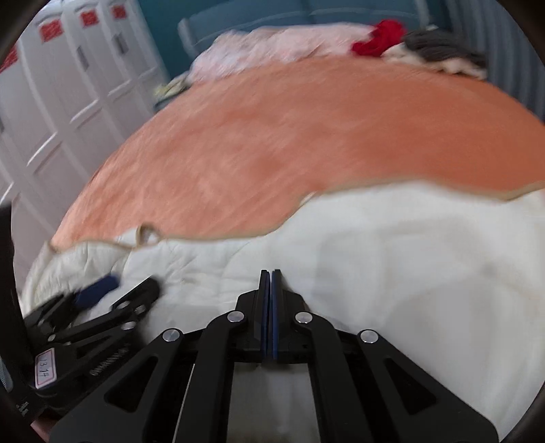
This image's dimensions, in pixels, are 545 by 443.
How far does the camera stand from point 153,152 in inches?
16.00

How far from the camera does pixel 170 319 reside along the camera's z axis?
11.8cm

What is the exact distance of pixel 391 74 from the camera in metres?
0.440

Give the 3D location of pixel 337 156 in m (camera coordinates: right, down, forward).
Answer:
(0.072, -0.072, 0.219)

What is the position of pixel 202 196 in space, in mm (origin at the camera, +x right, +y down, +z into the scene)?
(-83, -29, 236)

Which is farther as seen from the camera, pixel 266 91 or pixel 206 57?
pixel 206 57

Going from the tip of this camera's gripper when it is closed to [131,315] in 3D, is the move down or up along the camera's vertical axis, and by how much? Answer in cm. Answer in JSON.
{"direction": "down", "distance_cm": 2.5}

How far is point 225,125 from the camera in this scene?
0.376 metres

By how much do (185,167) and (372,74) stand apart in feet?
1.851

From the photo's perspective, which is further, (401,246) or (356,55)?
(356,55)

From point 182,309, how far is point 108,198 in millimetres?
357

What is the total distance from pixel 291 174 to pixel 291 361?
184 millimetres

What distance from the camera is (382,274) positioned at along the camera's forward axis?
9.8cm

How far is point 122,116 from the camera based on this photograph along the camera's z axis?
1118mm

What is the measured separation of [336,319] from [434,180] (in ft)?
0.563

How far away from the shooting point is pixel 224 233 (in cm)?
18.8

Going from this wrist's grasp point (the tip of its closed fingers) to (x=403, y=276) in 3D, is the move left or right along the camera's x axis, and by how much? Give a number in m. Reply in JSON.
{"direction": "right", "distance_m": 0.070}

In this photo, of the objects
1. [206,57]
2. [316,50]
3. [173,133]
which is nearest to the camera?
[173,133]

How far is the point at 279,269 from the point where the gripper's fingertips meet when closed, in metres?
0.013

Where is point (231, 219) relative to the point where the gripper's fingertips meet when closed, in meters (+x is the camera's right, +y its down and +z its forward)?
(-0.040, -0.038, 0.068)

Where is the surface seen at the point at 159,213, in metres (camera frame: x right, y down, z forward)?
(-0.144, -0.010, 0.239)

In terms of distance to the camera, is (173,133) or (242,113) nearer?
(242,113)

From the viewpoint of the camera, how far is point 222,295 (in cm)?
12.4

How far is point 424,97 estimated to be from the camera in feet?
0.973

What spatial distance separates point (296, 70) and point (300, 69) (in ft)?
0.073

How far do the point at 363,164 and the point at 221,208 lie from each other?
156 mm

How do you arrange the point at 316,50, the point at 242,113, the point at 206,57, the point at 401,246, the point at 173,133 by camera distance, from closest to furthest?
the point at 401,246 < the point at 242,113 < the point at 173,133 < the point at 316,50 < the point at 206,57
